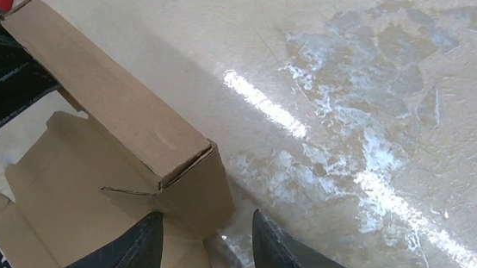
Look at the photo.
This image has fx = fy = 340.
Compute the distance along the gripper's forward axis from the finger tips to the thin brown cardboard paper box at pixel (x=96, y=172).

6.9 cm

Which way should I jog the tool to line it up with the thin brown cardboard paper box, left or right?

left

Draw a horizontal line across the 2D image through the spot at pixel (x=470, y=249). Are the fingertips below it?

no

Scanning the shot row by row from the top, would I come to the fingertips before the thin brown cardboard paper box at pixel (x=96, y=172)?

no

